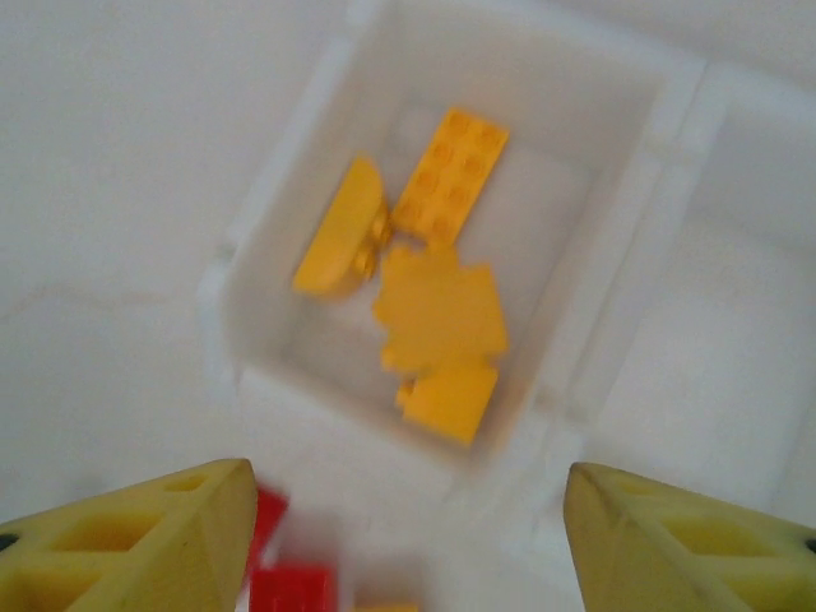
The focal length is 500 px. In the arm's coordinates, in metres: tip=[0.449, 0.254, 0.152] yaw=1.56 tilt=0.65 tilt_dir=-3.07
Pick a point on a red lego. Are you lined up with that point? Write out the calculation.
Red lego: pixel (282, 587)
Spot straight below the gripper: (427, 443)
Error right in the image ~ -0.059 m
Error up in the image ~ -0.059 m
Image right, in the arm's axes = (cos(yaw), sin(yaw)) = (cos(1.56), sin(1.56)) = (0.011, 1.000)
Image up, in the arm's axes = (-sin(yaw), cos(yaw)) = (-1.000, 0.011)
Move = error right * image right + error up * image up = -0.059 * (0.011, 1.000) + (-0.059) * (-1.000, 0.011) = (0.058, -0.060) m
Goal = tip + move = (0.449, 0.254) + (0.058, -0.060) = (0.507, 0.194) m
Length of the move = sqrt(0.058**2 + (-0.060)**2) = 0.083 m
Lined up (within 0.02 m)? 0.083 >= 0.02, so no
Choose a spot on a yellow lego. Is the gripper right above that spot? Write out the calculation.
Yellow lego: pixel (446, 184)
Spot straight below the gripper: (427, 443)
Error right in the image ~ 0.009 m
Error up in the image ~ 0.113 m
Image right, in the arm's axes = (cos(yaw), sin(yaw)) = (cos(1.56), sin(1.56)) = (0.011, 1.000)
Image up, in the arm's axes = (-sin(yaw), cos(yaw)) = (-1.000, 0.011)
Move = error right * image right + error up * image up = 0.009 * (0.011, 1.000) + 0.113 * (-1.000, 0.011) = (-0.113, 0.010) m
Goal = tip + move = (0.449, 0.254) + (-0.113, 0.010) = (0.336, 0.264) m
Length of the move = sqrt((-0.113)**2 + 0.010**2) = 0.113 m
Lined up (within 0.02 m)? 0.113 >= 0.02, so no
